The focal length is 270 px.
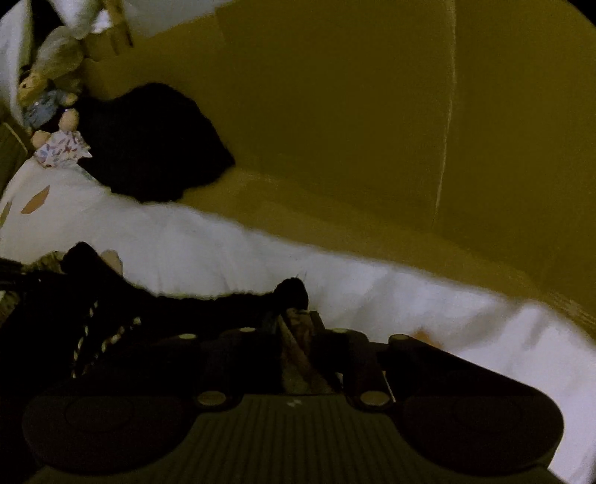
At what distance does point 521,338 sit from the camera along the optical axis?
12.2 cm

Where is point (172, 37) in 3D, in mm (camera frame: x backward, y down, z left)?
(-257, -285, 163)

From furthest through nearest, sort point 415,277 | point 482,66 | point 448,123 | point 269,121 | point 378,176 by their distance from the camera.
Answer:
1. point 269,121
2. point 378,176
3. point 415,277
4. point 448,123
5. point 482,66

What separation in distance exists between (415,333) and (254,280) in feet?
0.385

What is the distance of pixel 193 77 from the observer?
0.951 feet

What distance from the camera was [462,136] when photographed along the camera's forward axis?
147 mm

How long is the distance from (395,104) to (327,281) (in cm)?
13.6

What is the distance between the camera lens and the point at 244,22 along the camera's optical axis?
185 millimetres

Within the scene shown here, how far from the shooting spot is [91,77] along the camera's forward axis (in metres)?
0.411

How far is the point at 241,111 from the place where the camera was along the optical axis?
0.281 metres

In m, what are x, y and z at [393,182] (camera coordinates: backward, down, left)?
(-0.214, -0.057, -0.081)

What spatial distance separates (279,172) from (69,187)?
0.364 m

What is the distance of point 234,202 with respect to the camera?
31.1cm

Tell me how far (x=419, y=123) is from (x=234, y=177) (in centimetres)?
24.6

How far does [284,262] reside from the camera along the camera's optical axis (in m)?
0.208

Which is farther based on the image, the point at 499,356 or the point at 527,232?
the point at 527,232

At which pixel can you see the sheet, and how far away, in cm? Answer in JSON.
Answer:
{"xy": [186, 242], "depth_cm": 23.8}

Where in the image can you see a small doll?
(62, 143)

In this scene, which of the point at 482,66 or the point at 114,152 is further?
the point at 114,152
